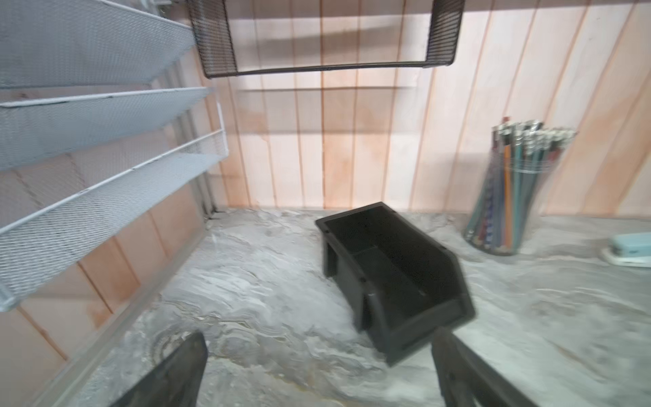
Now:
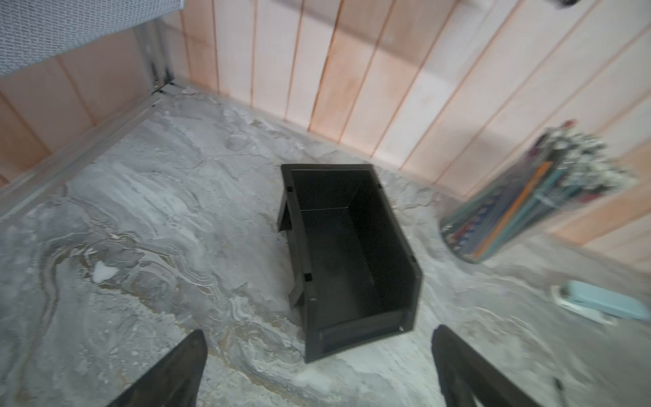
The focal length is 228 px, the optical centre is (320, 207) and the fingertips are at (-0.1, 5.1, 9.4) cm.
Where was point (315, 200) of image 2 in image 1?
[348, 245]
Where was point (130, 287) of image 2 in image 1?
[221, 352]
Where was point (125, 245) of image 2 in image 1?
[210, 322]
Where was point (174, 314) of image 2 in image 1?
[261, 365]
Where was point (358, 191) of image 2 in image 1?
[379, 225]
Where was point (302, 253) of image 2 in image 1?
[353, 266]
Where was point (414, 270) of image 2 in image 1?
[448, 255]
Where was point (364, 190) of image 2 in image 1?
[384, 222]
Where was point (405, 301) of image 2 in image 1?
[454, 288]
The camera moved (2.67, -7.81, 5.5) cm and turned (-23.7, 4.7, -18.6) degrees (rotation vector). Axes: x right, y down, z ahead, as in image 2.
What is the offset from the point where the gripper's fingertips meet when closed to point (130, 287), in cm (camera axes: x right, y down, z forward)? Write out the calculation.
Same point in image 1: (221, 352)
Lens distortion: small
With the camera's turn undone = (221, 352) rotated by (23.7, -4.7, 18.6) degrees = (189, 210)
Disparity in y = 210 - 287 = -77 px
Pixels from centre = 210 - 207 = 3 px
Depth = (focal length · move down - pixels from centre · move ahead) / disparity = (228 · (-7.81) - 3 · 5.5) / (-77) = (-1780.68 - 16.5) / (-77) = -1797.18 / (-77) = 23.3 cm
Right of the camera ≈ -19.4 cm
Down from the camera ≈ 7.6 cm
From the fingertips = (right, down, depth) - fingertips = (-19.4, 7.6, 23.3) - (-0.1, 5.1, 9.4) = (-19.3, 2.5, 13.9) cm
Between the fingers? no
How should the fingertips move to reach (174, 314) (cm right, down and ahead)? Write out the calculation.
Same point in image 1: (261, 365)
Lens distortion: small
With the camera's turn undone = (261, 365) rotated by (23.7, -4.7, 18.6) degrees = (223, 230)
Disparity in y = 230 - 314 = -84 px
Pixels from centre = 230 - 207 = 23 px
Depth = (focal length · move down - pixels from centre · move ahead) / disparity = (228 · (-7.81) - 23 · 5.5) / (-84) = (-1780.68 - 126.5) / (-84) = -1907.18 / (-84) = 22.7 cm
Right of the camera ≈ -14.5 cm
Down from the camera ≈ 9.9 cm
From the fingertips = (right, down, depth) - fingertips = (-14.5, 9.9, 22.7) - (-0.1, 5.1, 9.4) = (-14.4, 4.8, 13.3) cm
Between the fingers? no
